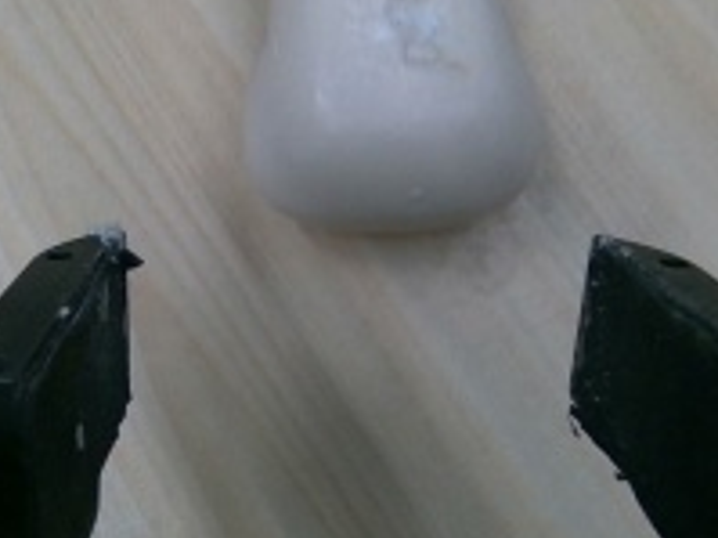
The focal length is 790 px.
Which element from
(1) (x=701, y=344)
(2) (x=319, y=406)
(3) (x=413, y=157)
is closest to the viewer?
(1) (x=701, y=344)

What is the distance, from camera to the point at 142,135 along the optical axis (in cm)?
14.8

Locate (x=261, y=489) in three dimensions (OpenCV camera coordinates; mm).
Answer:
(-18, 39, 142)

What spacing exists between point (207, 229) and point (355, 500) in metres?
0.06

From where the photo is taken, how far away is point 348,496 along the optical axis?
0.14m

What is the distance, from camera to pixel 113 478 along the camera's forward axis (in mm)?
139

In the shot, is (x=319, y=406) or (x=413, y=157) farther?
(x=319, y=406)

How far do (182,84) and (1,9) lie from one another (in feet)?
0.13

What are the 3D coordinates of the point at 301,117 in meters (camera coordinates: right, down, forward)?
(-0.009, -0.024, 0.124)

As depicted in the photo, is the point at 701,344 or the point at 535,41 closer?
the point at 701,344

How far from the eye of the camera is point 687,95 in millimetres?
162

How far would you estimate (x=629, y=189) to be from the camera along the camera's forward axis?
158 mm

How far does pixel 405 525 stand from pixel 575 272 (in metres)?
0.06

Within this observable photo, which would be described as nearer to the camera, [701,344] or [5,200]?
[701,344]

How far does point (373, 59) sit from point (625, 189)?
0.205ft

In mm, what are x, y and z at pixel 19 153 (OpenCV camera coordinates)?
(-65, -22, 144)

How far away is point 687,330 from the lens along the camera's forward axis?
0.08 m

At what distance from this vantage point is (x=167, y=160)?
0.15 meters

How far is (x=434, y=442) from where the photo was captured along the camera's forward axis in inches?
5.79

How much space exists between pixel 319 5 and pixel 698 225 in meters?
0.09

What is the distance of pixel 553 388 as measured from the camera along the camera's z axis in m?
0.15

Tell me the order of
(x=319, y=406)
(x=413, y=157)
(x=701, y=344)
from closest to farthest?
1. (x=701, y=344)
2. (x=413, y=157)
3. (x=319, y=406)

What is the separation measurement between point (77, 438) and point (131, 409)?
6.5cm
